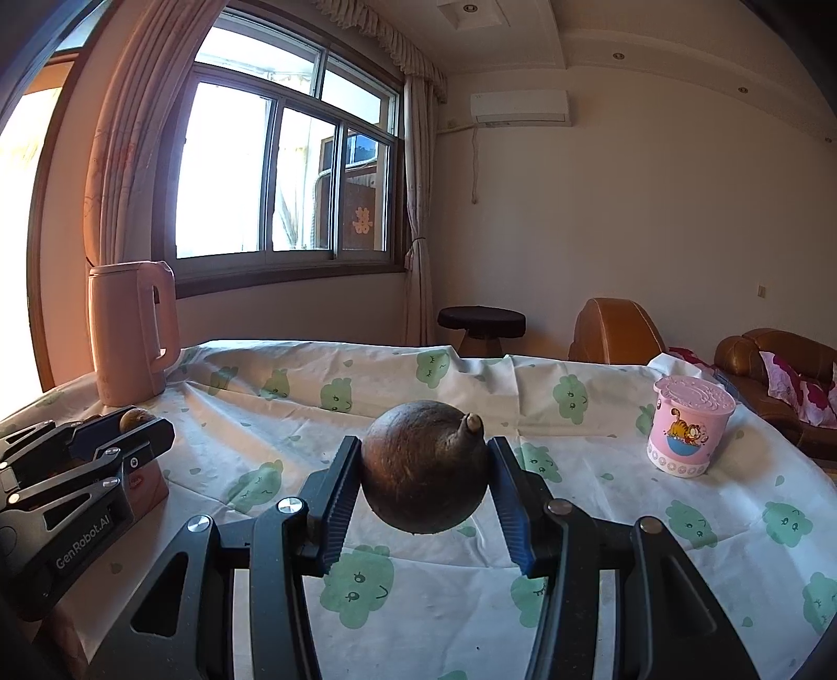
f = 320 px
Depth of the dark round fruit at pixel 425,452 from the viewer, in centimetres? ~9.6cm
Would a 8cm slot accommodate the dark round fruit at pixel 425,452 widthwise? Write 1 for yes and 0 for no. 1
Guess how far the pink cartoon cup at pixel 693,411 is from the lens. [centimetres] ~22.0cm
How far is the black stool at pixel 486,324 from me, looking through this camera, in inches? ~77.0in
